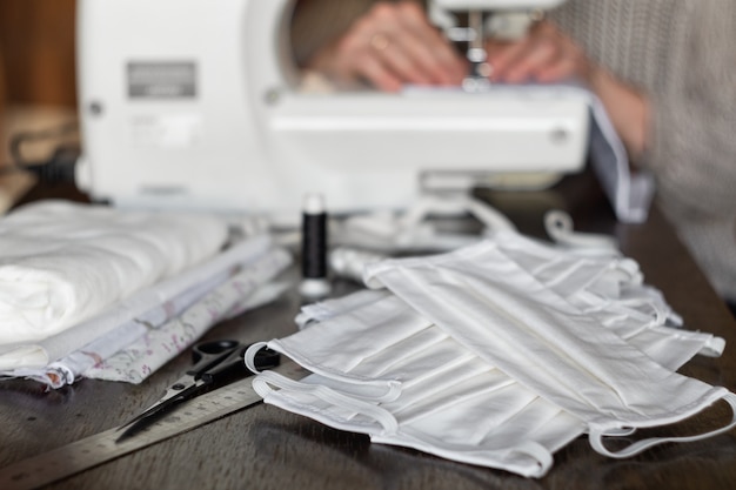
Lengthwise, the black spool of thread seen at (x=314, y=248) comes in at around 6 centimetres.
